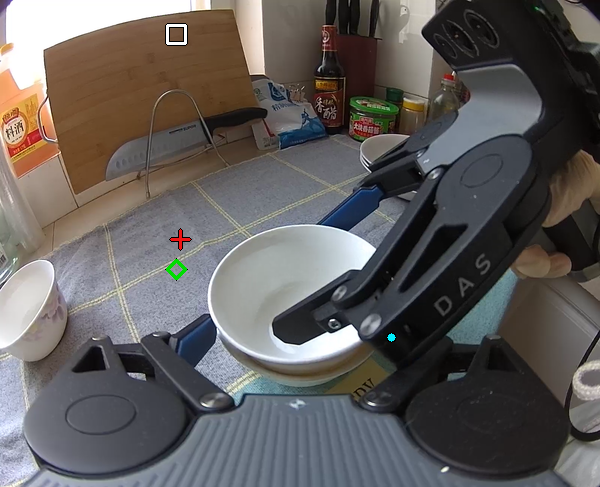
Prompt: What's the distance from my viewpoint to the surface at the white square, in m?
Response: 0.328

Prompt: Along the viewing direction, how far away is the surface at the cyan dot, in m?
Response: 0.070

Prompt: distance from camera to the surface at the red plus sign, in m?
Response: 0.305

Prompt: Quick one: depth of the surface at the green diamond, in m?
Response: 0.271

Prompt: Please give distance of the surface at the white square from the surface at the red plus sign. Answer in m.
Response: 0.357

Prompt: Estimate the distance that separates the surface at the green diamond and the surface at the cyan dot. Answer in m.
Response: 0.251

